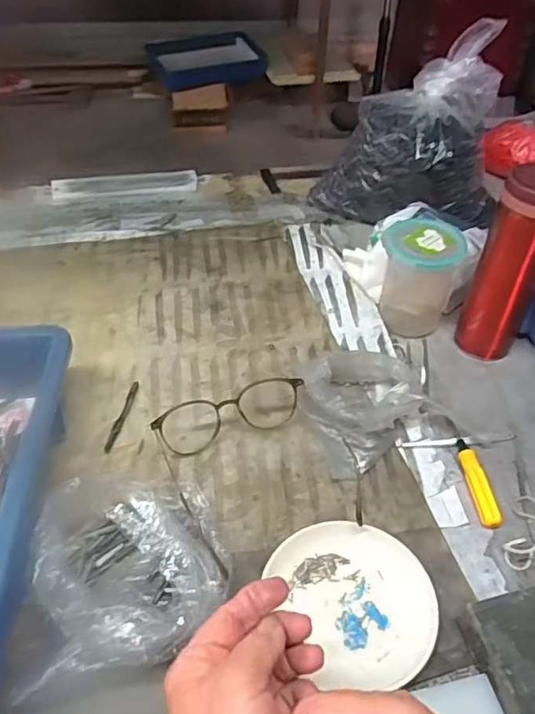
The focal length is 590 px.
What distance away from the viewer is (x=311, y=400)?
51.2 centimetres

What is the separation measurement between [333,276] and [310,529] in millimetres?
342

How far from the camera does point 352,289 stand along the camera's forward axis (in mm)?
680

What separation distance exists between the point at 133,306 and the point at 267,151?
204.6 cm

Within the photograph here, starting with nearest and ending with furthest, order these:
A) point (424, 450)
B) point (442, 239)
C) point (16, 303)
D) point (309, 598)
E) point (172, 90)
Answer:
point (309, 598) < point (424, 450) < point (442, 239) < point (16, 303) < point (172, 90)

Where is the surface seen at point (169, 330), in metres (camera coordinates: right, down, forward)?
(-0.104, -0.028, 0.627)

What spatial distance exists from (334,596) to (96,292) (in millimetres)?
421

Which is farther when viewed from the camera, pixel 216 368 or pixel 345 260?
pixel 345 260

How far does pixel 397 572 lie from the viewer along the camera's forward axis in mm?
423

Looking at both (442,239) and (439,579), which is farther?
(442,239)

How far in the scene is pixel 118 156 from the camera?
2490mm

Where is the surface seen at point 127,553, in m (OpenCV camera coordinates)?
(-0.104, 0.145, 0.433)

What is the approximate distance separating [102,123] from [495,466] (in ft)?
7.732

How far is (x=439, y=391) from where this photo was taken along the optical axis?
1.893ft

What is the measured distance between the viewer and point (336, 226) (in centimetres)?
77.5

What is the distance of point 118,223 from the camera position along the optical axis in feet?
2.496

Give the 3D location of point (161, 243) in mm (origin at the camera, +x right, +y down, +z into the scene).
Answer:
(-131, -141, 733)

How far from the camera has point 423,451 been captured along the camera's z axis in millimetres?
525

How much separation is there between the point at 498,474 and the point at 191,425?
0.897 ft

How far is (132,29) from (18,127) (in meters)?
0.619

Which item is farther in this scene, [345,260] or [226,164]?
[226,164]

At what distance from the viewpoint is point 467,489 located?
48.8 cm

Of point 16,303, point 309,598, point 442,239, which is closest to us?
point 309,598
